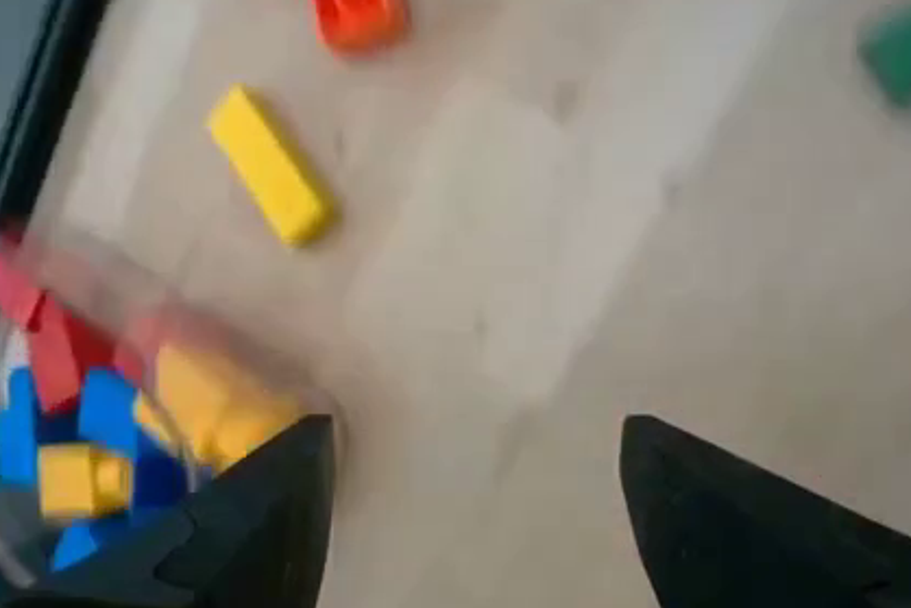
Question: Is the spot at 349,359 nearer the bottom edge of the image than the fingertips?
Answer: No.

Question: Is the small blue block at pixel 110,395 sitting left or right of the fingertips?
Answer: Left.

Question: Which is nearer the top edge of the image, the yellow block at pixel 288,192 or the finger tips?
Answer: The yellow block at pixel 288,192.

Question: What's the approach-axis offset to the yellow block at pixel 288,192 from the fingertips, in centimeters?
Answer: 20 cm.

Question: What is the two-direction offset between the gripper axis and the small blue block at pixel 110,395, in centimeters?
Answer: 14 cm left, 8 cm down.

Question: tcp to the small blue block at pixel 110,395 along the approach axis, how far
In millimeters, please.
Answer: 188 mm.

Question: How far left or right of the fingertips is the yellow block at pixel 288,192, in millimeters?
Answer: 62 mm left.

